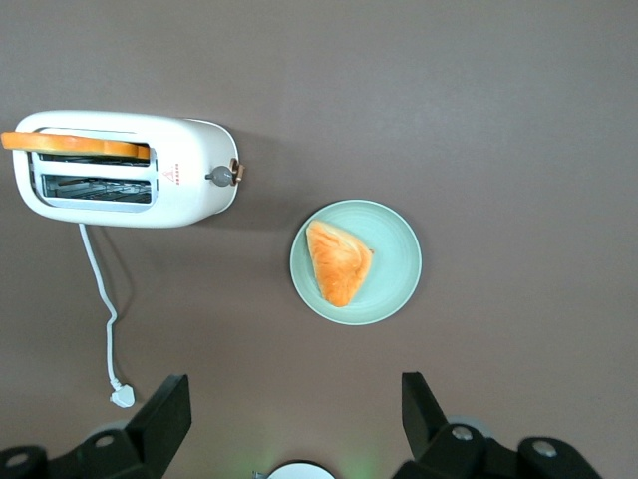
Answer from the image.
> Taking pixel <403, 152> as the reference, how far behind it is pixel <393, 433> in depth?
0.103 metres.
> Taking the toaster button located at <216, 176> as the reference, how far behind it is pixel <429, 239> in depth?
0.148 metres.
> Taking pixel <31, 146> as the reference, how far behind it is pixel <471, 293> in depth?
0.252 metres.
